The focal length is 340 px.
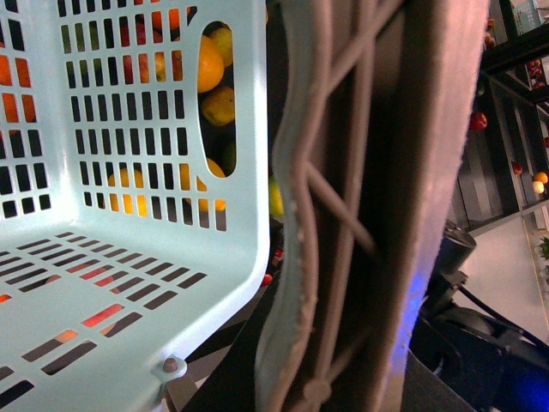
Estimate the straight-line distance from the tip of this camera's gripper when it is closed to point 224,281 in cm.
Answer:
14.2

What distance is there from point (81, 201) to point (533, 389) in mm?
365

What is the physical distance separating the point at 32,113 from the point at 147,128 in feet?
0.345

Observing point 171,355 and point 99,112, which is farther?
point 99,112

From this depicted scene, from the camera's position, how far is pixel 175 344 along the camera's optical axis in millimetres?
177

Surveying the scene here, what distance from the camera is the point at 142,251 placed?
269 millimetres

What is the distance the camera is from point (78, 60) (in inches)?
11.05

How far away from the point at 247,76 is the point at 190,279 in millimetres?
138

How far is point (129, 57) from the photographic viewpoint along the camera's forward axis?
0.876ft

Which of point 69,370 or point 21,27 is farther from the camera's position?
point 21,27

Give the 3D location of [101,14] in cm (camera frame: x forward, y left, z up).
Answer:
(25.3, 12.9, 14.6)

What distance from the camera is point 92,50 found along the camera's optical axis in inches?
10.78

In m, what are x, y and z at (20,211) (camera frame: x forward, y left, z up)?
(0.275, 0.206, -0.001)

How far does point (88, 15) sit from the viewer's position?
25.7 cm

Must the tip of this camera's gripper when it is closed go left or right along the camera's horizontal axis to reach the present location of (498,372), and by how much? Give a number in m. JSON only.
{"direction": "right", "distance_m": 0.132}

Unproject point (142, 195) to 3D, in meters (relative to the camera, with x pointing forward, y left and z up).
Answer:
(0.280, 0.108, 0.012)

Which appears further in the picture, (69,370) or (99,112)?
(99,112)

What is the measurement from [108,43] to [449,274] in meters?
0.314

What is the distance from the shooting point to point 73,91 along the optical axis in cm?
28.8

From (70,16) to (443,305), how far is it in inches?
13.96

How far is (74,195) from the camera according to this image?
305mm

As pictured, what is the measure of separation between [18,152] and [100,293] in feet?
0.507

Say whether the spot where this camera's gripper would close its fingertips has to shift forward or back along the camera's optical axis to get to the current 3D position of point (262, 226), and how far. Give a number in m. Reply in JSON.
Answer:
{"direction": "forward", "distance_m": 0.140}

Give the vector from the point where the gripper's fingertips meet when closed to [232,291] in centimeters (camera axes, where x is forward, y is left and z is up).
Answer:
(12.0, 3.6, -3.1)

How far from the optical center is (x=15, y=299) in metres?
0.210
